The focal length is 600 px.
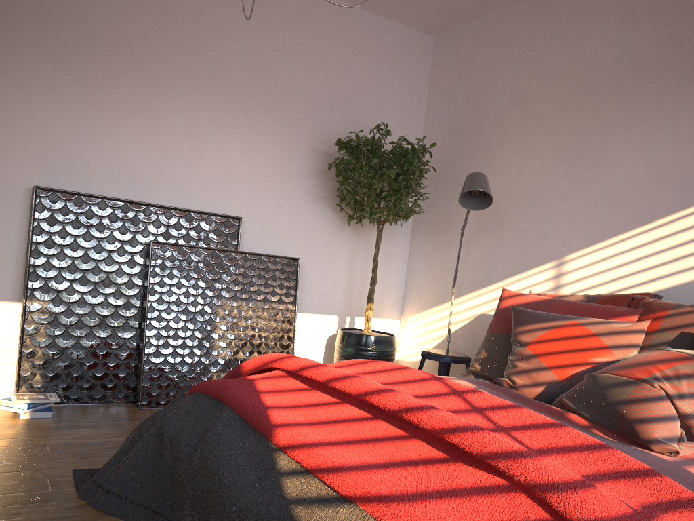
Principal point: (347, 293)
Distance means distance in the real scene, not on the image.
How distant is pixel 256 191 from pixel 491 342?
6.55ft

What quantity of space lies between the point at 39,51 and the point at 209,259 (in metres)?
1.51

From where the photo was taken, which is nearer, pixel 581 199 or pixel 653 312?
pixel 653 312

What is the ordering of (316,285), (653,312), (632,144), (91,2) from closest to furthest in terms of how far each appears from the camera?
(653,312)
(632,144)
(91,2)
(316,285)

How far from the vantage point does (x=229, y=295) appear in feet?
12.9

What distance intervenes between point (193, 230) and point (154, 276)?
407 millimetres

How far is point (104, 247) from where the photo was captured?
3.59 metres

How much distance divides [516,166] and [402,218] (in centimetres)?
82

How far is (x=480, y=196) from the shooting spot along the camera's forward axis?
11.5ft

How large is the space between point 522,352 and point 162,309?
2.17 metres

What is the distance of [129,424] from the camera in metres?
3.27

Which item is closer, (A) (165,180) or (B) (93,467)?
(B) (93,467)

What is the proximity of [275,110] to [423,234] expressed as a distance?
1.48 m

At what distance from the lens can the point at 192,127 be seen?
390 cm

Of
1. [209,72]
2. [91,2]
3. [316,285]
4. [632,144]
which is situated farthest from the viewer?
[316,285]

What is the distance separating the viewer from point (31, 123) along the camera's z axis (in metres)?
3.42

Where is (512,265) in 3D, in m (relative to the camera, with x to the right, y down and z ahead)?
(1.09, -0.18, 3.94)

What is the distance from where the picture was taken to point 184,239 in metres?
3.84

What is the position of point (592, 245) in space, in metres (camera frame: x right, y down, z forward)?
(1.41, -0.28, 3.44)

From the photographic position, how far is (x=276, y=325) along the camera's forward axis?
13.4 feet

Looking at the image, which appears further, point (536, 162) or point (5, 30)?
point (536, 162)

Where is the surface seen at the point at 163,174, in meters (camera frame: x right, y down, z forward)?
(-1.17, -0.76, 3.83)

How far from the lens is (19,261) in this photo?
3452mm
